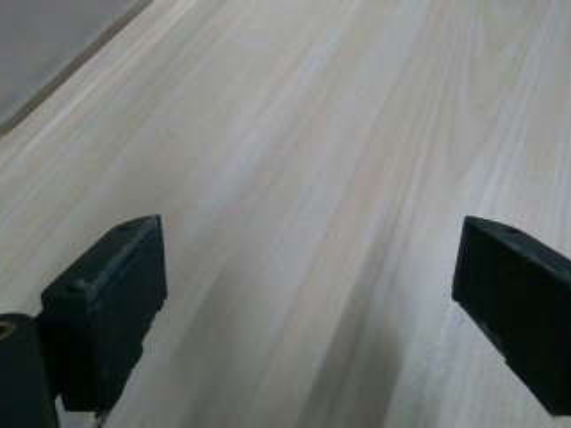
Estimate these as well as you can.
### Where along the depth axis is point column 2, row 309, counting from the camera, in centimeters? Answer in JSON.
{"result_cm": 11.7}

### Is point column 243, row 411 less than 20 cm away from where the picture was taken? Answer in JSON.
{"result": true}

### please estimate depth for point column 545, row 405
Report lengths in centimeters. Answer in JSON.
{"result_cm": 7.1}

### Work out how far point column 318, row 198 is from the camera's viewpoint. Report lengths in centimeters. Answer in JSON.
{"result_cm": 14.3}

